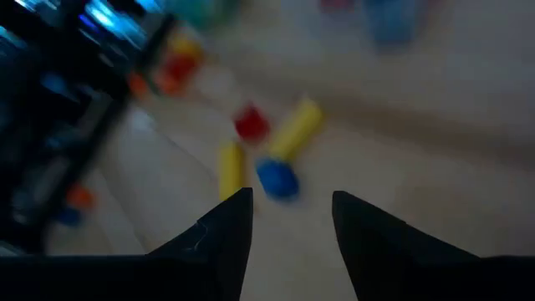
From the fingertips, the distance to the small blue block at pixel column 277, row 176 comes to 0.13 meters.
The yellow bar at pixel column 294, row 134 is located 0.16 meters from the end effector's fingertips.
